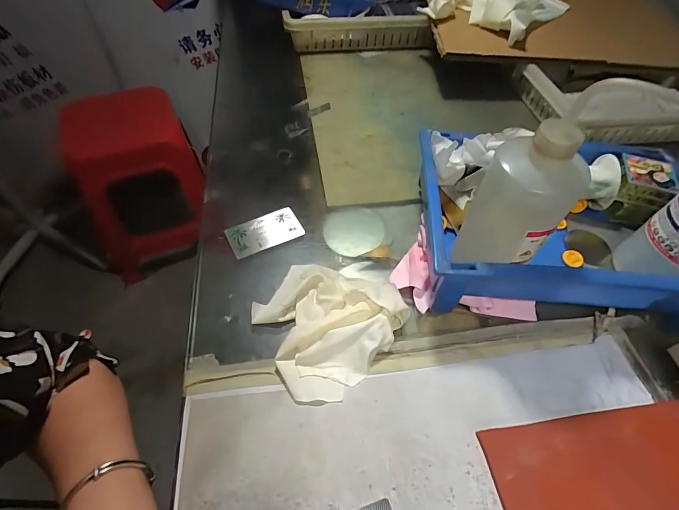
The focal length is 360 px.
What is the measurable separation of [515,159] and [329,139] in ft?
1.167

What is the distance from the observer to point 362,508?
0.278 m

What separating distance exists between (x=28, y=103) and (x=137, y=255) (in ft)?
2.324

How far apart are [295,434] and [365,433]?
6.0 centimetres

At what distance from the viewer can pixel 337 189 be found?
50.8 centimetres

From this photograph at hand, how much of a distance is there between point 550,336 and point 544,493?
0.492 ft

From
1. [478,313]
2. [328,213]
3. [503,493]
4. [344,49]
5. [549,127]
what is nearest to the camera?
[549,127]

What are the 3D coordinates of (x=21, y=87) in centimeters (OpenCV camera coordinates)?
(-114.2, -60.2, 128.7)

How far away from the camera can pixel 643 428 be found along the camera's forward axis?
320mm

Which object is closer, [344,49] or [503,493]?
[503,493]

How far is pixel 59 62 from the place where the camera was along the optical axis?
1.212m

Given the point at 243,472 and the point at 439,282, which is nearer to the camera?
the point at 243,472

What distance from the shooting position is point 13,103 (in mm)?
1327

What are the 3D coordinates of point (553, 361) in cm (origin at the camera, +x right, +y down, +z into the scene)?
(21.4, 10.7, 35.9)

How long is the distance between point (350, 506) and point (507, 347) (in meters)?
0.211

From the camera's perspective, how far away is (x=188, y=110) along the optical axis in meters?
1.563

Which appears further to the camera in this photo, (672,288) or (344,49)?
(344,49)

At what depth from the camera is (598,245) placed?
19.07 inches

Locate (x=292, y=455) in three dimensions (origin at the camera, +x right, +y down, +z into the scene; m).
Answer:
(-0.039, 0.166, 0.297)

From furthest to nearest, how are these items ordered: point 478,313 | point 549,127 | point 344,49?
point 344,49
point 478,313
point 549,127

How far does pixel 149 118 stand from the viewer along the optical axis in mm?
1279

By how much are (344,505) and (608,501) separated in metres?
0.209

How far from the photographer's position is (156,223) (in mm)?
1701
